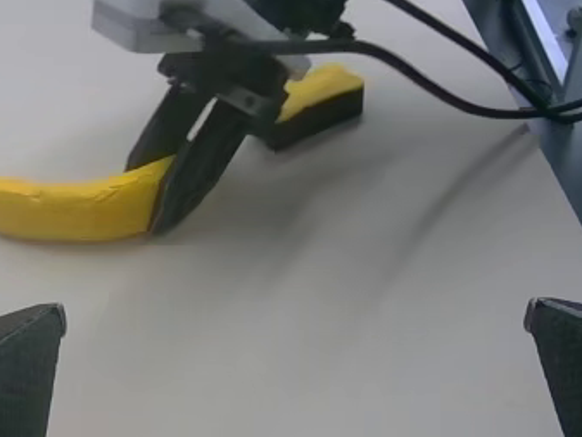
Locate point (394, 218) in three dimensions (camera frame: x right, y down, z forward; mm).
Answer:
(52, 1, 358)

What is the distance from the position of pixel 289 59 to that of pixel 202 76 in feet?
0.143

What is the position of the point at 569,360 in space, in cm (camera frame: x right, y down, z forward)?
(3.7, 1.9, 9.3)

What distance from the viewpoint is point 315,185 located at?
38.1 centimetres

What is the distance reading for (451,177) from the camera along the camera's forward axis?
1.247ft

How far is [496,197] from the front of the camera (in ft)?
1.204

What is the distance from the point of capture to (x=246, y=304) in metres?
0.318

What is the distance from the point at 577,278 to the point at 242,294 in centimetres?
15.5

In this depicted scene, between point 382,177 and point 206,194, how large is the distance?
0.100m

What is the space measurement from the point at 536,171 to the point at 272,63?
158 mm

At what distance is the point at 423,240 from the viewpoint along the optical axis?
0.345 metres

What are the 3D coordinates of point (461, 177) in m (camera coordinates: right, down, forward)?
(0.091, -0.021, 0.380)

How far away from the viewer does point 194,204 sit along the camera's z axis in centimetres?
34.6

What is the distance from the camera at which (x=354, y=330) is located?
30.4 centimetres

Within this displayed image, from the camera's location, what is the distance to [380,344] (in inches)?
11.74

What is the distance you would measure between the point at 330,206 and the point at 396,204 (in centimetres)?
3.4

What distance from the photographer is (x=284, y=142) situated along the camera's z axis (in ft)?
1.273
